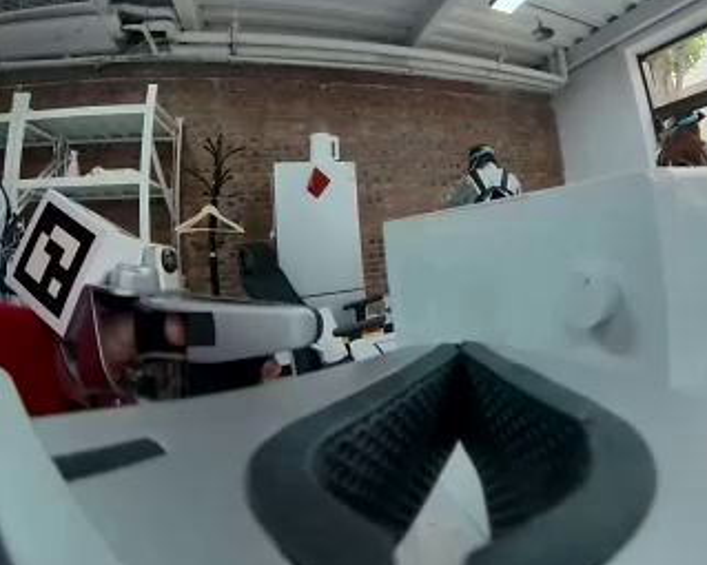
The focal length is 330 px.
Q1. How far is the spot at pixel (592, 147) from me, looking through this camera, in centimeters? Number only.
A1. 259.8

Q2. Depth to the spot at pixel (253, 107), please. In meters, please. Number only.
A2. 2.509

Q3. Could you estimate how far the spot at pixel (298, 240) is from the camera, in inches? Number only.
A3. 82.4

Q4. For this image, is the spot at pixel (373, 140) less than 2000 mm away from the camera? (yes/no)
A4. No.

